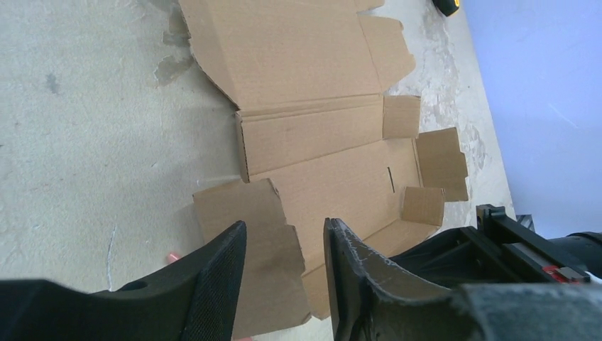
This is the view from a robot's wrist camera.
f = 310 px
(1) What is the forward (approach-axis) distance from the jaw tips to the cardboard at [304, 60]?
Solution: 16.9 cm
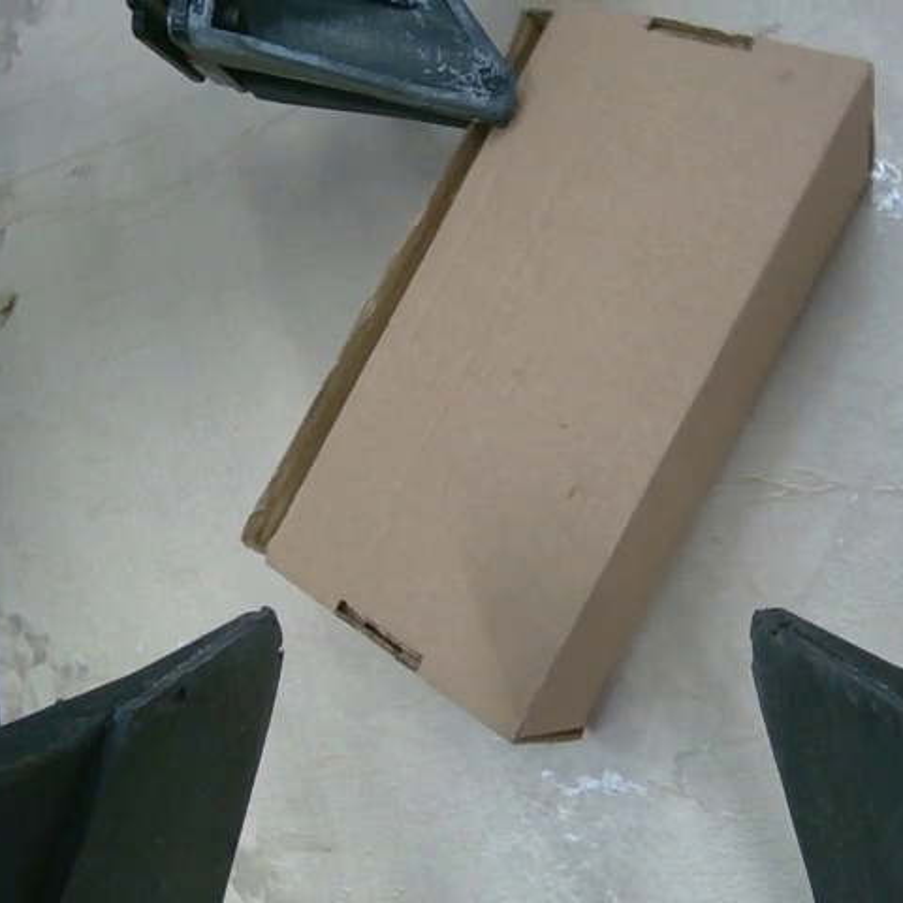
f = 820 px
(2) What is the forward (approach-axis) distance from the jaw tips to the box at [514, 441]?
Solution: 7.2 cm
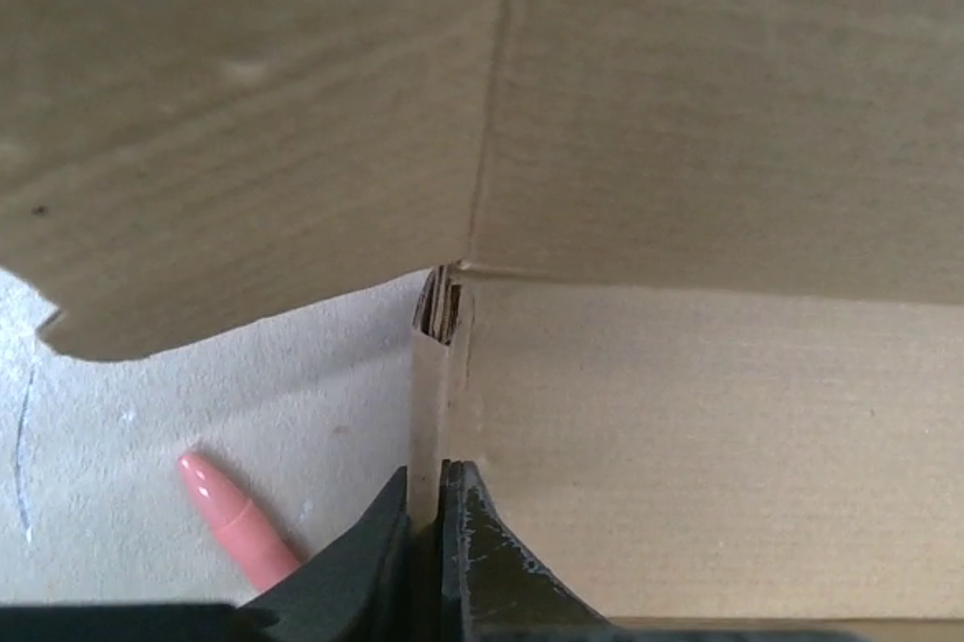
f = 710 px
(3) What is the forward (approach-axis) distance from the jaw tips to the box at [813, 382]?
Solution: 2.8 cm
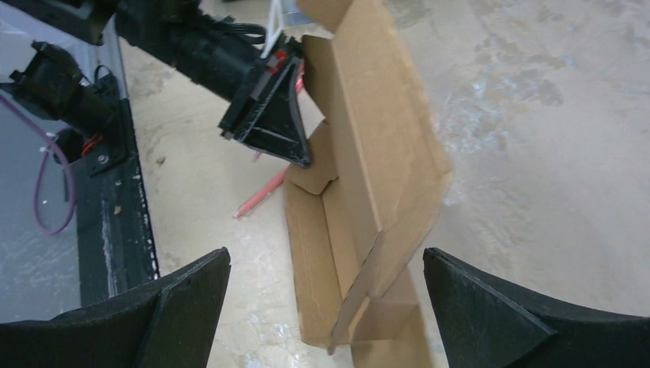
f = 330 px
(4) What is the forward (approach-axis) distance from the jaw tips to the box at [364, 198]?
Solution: 4.2 cm
